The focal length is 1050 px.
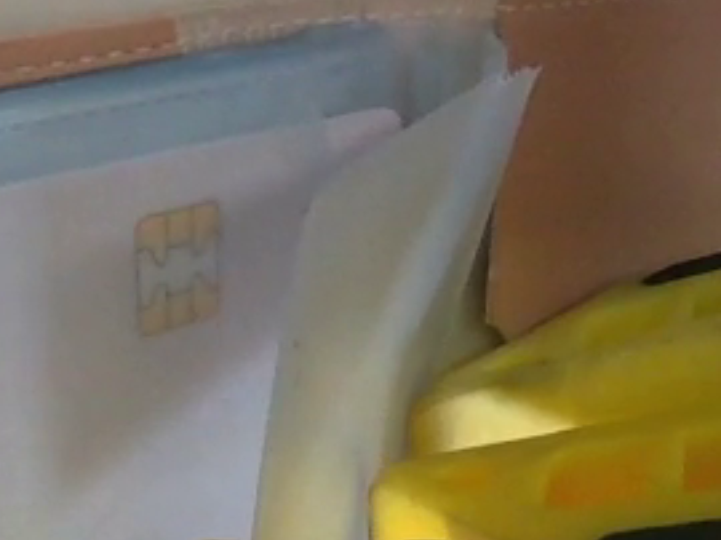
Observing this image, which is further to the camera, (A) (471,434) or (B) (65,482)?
(A) (471,434)

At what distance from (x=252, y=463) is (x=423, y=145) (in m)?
0.04

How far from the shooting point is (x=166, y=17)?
3.80 inches

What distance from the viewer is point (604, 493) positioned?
0.317 feet

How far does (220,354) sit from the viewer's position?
0.10 metres

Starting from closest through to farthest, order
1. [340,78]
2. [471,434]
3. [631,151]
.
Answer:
1. [340,78]
2. [471,434]
3. [631,151]

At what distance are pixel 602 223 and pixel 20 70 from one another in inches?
3.43

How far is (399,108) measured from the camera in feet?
0.36

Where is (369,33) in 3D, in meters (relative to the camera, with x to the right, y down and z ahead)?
(0.001, -0.025, 0.109)

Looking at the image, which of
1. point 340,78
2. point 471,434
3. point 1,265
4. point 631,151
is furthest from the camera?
point 631,151

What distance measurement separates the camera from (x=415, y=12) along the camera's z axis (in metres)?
0.12

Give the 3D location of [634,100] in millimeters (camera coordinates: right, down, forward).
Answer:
(37, -23, 142)

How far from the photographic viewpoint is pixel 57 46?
0.09 meters

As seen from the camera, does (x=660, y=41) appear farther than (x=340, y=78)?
Yes

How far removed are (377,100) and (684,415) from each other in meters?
0.04

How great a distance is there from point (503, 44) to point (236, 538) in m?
0.06

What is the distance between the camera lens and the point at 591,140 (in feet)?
0.46

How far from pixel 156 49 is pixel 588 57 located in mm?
60

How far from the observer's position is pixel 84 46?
0.297ft

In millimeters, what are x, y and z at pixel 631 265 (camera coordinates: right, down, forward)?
(39, -1, 156)

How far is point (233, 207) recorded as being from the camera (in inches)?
3.81

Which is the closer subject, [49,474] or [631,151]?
[49,474]
